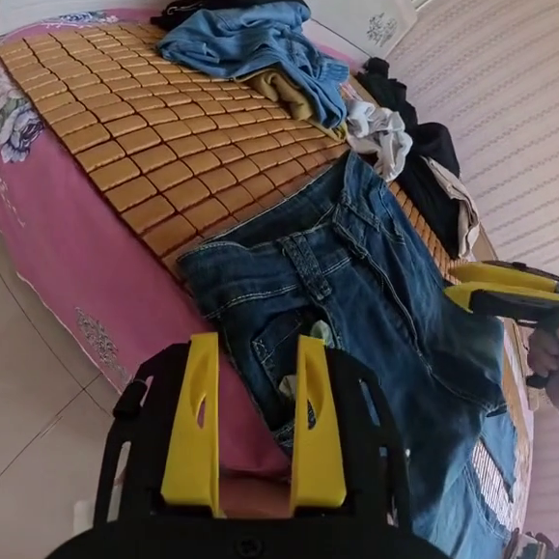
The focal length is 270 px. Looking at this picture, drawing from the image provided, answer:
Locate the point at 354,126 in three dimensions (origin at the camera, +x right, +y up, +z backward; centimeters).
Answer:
(13.8, 28.2, -45.9)

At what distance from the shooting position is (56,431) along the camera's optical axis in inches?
15.37

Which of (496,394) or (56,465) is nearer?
(496,394)

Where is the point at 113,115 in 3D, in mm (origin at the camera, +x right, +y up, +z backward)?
(-144, 157, -199)

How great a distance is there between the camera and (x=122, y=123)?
0.202 m

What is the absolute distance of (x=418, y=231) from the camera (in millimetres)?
512

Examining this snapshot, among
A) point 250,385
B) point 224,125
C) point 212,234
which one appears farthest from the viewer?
point 224,125

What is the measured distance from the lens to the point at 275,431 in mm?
157

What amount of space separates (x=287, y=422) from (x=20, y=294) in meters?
0.686

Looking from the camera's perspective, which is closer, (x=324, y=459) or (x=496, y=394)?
(x=324, y=459)

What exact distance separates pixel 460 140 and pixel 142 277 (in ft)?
6.286

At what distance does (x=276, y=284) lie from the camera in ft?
0.647

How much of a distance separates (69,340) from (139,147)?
0.524 meters

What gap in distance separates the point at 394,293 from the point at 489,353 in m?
0.202

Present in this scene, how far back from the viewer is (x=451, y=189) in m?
0.581

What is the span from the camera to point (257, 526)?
0.133 ft

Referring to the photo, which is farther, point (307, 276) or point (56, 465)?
point (56, 465)

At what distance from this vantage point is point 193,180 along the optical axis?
22.2 centimetres

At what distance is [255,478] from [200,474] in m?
0.176

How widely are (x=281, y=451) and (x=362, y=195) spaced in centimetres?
31.8

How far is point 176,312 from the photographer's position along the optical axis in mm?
177

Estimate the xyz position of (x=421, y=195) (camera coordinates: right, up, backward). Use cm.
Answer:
(31.7, 19.9, -56.7)

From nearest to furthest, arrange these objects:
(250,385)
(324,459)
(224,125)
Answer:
1. (324,459)
2. (250,385)
3. (224,125)
